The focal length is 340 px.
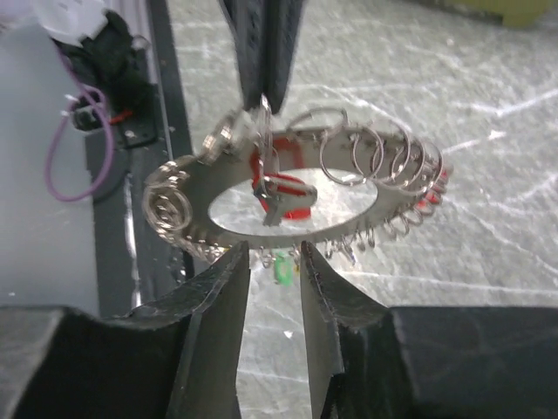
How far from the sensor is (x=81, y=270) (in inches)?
17.92

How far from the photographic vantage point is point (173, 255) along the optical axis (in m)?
0.45

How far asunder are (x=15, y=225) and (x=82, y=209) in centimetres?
10.3

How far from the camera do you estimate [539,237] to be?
1.348 feet

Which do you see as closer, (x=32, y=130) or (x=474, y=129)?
(x=474, y=129)

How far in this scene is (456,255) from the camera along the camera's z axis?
0.41 m

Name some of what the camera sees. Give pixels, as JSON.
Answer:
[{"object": "tiny green key", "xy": [281, 267]}, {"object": "keyring", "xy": [296, 188]}, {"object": "red key", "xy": [299, 213]}]

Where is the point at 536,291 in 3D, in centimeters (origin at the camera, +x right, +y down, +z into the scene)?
(28.8, 9.6, 38.9)

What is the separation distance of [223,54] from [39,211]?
0.38m

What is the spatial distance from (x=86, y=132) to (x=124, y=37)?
0.17 meters

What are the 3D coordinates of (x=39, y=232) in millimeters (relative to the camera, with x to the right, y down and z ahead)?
(-350, 35, 483)

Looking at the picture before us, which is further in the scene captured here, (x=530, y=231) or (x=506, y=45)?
(x=506, y=45)

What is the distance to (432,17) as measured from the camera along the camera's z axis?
56.0cm

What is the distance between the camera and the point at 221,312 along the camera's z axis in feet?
0.28

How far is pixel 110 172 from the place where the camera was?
507 millimetres

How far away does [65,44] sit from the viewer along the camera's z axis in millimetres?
415

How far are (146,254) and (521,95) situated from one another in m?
0.57

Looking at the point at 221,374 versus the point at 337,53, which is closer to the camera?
the point at 221,374
